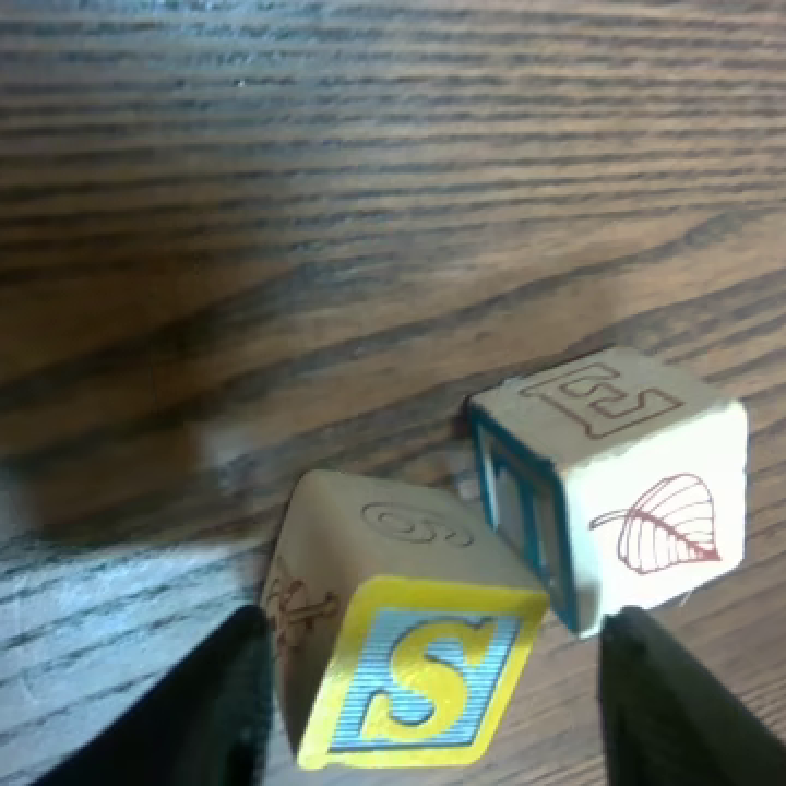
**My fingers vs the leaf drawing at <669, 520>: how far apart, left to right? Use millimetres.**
35 millimetres right to line up with the leaf drawing at <669, 520>.

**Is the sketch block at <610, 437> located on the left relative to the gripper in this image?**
No

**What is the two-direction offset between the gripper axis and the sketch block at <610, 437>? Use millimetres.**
To center the sketch block at <610, 437> on the tool axis, the gripper moves 25 millimetres right and 24 millimetres up.

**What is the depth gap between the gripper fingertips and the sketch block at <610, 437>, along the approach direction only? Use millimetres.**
Still 14 millimetres.

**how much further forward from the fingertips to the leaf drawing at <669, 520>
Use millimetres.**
That'd be 12 millimetres.

